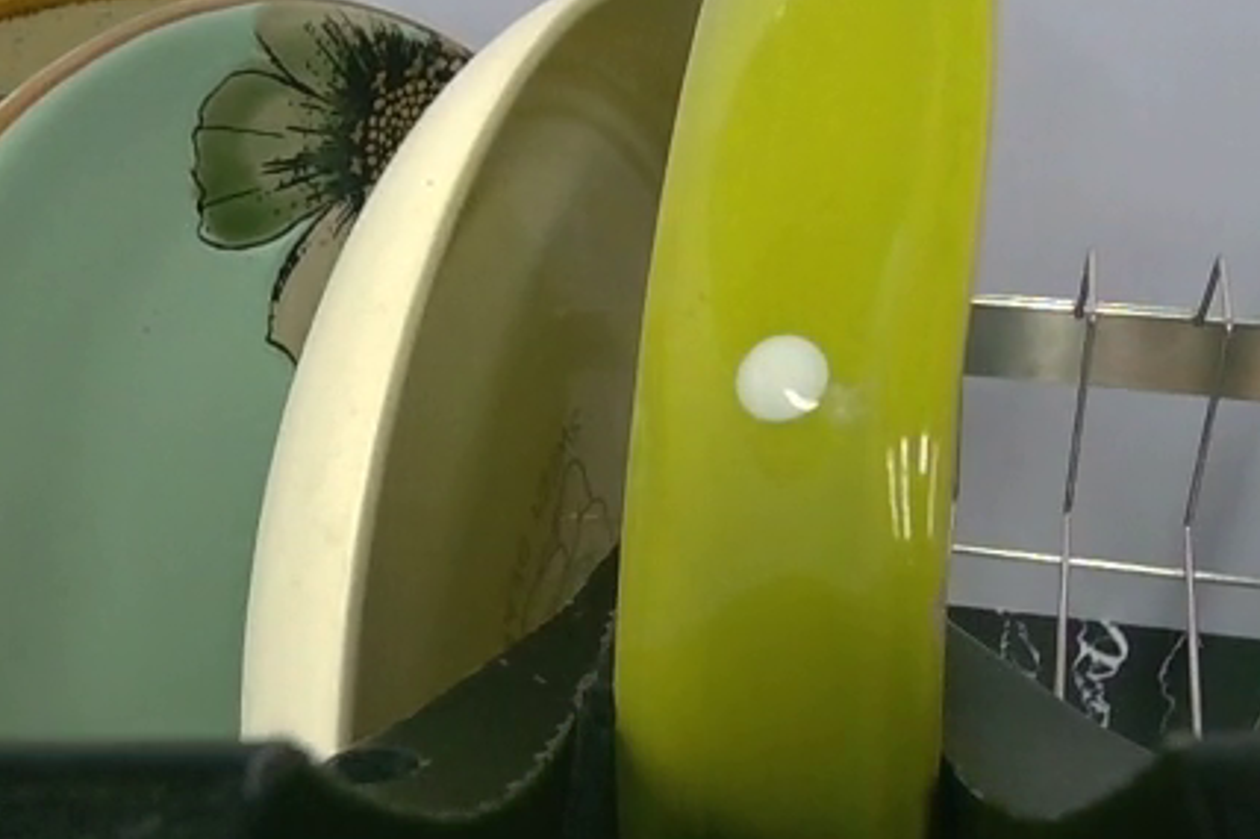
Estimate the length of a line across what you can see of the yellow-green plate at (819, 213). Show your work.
Actual span ≈ 2.3 cm
Opposite edges: (641, 383), (958, 408)
Span in the image = √((958 - 641)² + (408 - 383)²) = 318 px
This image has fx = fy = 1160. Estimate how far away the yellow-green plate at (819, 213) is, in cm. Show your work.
Depth = focal length × actual span / span in the image = 1160 × 2.3 / 318 = 8.4 cm
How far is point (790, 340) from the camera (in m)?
0.082
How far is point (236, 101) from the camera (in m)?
0.181
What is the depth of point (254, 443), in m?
0.182
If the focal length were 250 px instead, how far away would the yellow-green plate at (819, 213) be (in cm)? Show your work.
Depth = focal length × actual span / span in the image = 250 × 2.3 / 318 = 1.8 cm
